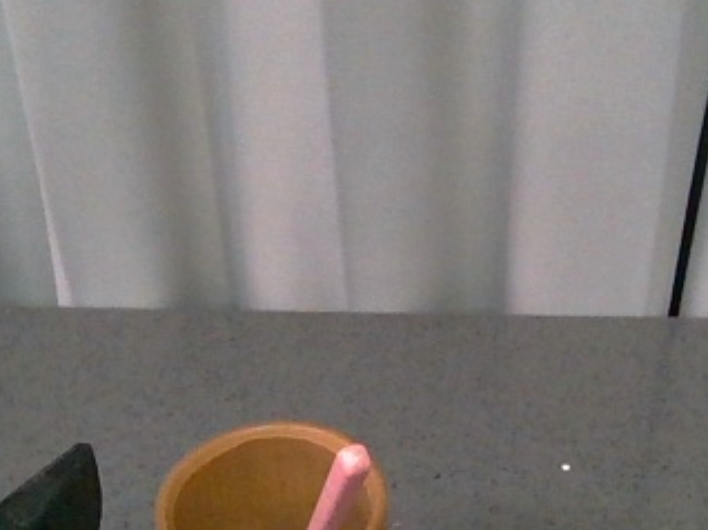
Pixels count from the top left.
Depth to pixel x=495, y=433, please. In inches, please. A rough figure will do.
Roughly 21 inches
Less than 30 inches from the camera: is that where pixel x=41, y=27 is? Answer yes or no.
Yes
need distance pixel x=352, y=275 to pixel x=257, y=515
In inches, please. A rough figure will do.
Roughly 12 inches
